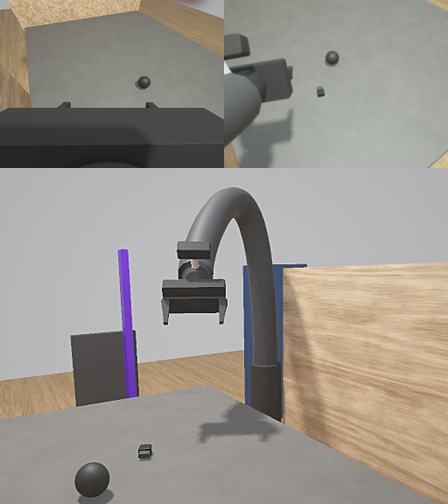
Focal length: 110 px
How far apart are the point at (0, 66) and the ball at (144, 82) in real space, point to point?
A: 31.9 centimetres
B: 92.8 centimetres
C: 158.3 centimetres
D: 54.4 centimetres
B
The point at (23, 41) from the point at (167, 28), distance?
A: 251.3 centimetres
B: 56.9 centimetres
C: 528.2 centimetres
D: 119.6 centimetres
A
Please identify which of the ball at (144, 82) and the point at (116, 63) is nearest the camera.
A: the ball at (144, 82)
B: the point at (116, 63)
A
